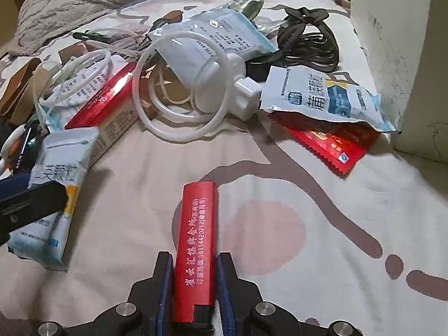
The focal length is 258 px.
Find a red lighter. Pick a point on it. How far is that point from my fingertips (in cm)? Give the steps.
Where the fingertips would meet: at (197, 266), depth ≈ 12.9 cm
Red lighter: at (197, 242), depth ≈ 12.0 cm
Ahead = object depth − fingertip depth = 12.0 − 12.9 = -0.9 cm
Right of the fingertips ≈ 0.0 cm
Down from the fingertips ≈ -1.4 cm
Total distance = √(ahead² + right² + down²) = √((-0.9)² + 0.0² + (-1.4)²) = 1.7 cm
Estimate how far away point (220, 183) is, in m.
0.149
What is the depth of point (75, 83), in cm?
20.0
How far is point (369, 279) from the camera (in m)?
0.098
